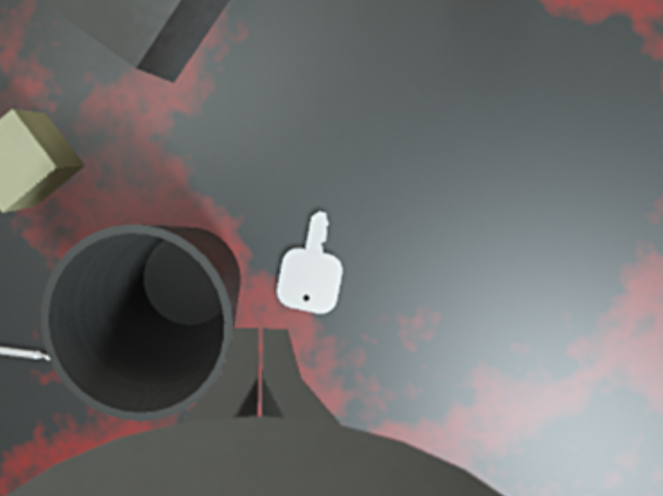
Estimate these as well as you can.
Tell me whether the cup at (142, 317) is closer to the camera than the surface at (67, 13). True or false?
false
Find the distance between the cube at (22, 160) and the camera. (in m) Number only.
0.28
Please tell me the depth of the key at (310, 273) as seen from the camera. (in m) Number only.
0.31
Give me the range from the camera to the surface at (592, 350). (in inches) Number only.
12
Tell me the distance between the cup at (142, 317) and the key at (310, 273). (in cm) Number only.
8
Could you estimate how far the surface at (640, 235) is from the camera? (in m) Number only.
0.31
